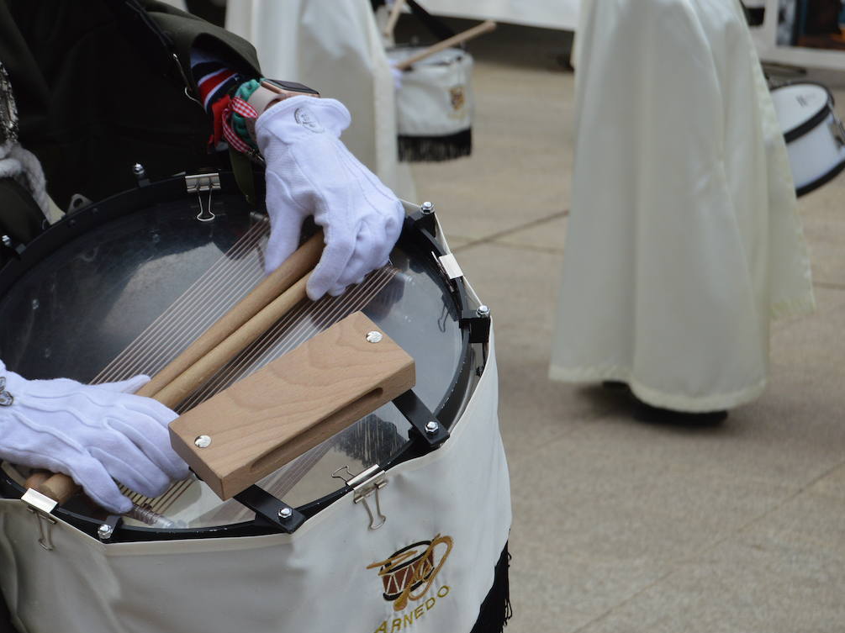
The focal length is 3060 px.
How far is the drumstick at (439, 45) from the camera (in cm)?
611.1
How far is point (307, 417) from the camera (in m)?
2.332
